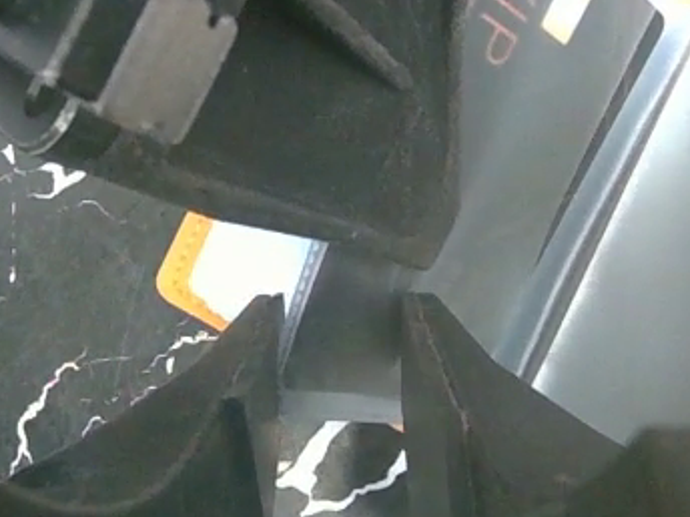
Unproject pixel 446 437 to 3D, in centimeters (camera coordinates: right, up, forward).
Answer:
(1.0, -1.7, 8.5)

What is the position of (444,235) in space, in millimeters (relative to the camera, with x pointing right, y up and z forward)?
(16, 4, 136)

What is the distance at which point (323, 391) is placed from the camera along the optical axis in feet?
0.466

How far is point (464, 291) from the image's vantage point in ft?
0.507

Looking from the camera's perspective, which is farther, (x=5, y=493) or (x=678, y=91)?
(x=678, y=91)

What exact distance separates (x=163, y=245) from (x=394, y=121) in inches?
3.83

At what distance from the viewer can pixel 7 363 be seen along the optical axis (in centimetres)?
20.6

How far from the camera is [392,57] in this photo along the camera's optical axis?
4.11 inches

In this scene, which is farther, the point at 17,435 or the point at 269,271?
the point at 17,435

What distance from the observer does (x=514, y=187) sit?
15.1 centimetres

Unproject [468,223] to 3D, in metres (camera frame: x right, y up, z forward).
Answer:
(0.021, 0.006, 0.148)

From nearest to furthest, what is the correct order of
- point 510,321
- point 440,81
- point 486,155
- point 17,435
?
point 440,81
point 486,155
point 510,321
point 17,435

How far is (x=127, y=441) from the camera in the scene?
84 mm

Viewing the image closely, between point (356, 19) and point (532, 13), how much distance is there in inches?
2.06

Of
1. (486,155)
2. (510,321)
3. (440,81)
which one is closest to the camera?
(440,81)

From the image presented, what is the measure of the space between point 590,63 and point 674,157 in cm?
2.4

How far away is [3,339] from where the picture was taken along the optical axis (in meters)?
0.206

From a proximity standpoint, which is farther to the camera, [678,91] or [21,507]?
[678,91]

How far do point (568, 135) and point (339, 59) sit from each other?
71mm

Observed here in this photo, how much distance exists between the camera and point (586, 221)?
16.3 cm

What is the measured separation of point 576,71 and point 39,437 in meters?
0.144

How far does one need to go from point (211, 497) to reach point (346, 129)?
4.9 cm

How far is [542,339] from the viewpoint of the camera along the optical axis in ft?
0.533
